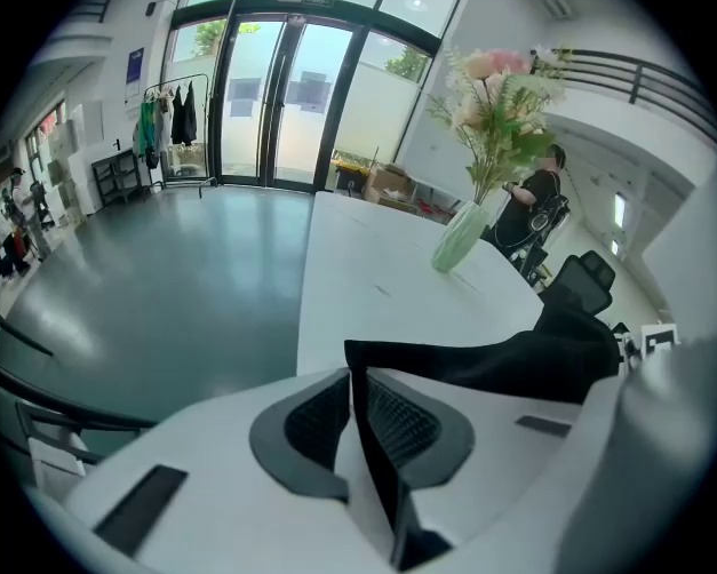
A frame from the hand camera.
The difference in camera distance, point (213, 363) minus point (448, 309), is 45.0 cm.
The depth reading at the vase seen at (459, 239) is 24.7 cm.
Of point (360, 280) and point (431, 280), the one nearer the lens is point (360, 280).
